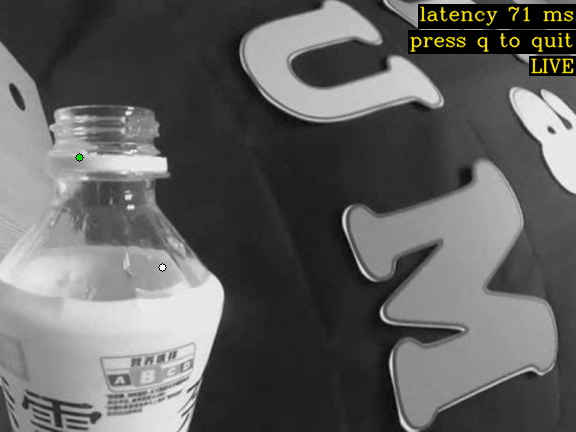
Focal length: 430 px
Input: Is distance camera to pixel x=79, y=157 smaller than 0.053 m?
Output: No
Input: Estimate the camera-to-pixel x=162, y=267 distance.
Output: 0.083 m.
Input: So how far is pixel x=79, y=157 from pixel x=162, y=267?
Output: It's about 0.033 m.
